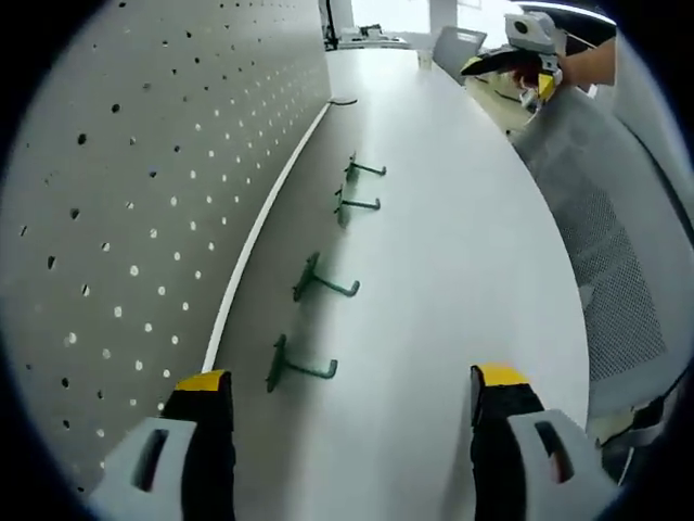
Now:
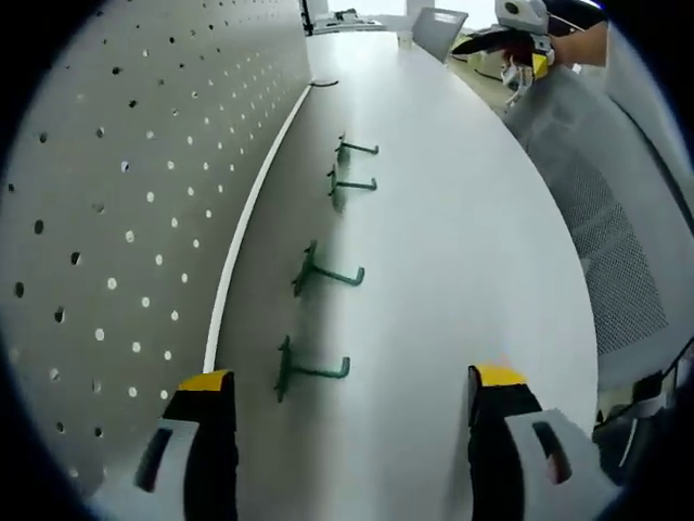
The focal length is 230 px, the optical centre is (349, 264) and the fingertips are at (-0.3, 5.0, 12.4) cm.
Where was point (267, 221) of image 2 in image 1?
[274, 236]
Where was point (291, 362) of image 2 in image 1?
[284, 358]
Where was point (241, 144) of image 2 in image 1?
[258, 159]
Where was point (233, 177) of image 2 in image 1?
[249, 189]
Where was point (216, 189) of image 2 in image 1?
[232, 199]
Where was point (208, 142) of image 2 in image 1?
[227, 156]
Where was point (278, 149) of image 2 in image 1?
[292, 167]
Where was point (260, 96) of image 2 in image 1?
[278, 113]
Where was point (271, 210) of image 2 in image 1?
[281, 222]
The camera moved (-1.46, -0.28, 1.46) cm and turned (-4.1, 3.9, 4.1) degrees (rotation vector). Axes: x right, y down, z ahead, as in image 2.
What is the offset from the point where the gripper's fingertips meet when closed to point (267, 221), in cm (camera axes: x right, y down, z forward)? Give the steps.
Same point in image 1: (274, 236)
Lens distortion: too large to triangulate
Depth by eye ≈ 19.8 cm
Right of the camera ≈ -7.5 cm
Down from the camera ≈ -3.9 cm
From the fingertips = (right, down, depth) - fingertips = (-7.5, -3.9, 19.8) - (-0.3, 5.0, 12.4) = (-7.2, -8.9, 7.4) cm
Between the fingers? no
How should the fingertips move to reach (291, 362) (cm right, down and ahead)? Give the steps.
Same point in image 1: (284, 358)
Lens distortion: small
Without the rotation = (284, 358) rotated by (4.1, -3.9, -4.1) degrees = (275, 346)
Parallax in x = 275 - 291 = -16 px
Pixels from centre = 275 - 349 = -74 px
Depth = (focal length * move right - pixels from centre * move ahead) / parallax = (230 * (-1.46) - (-74) * 1.46) / (-16) = (-335.8 - (-108.04)) / (-16) = -227.76 / (-16) = 14.2 cm
Right of the camera ≈ -4.0 cm
Down from the camera ≈ 6.6 cm
From the fingertips = (right, down, depth) - fingertips = (-4.0, 6.6, 14.2) - (-0.3, 5.0, 12.4) = (-3.7, 1.6, 1.8) cm
Between the fingers? no
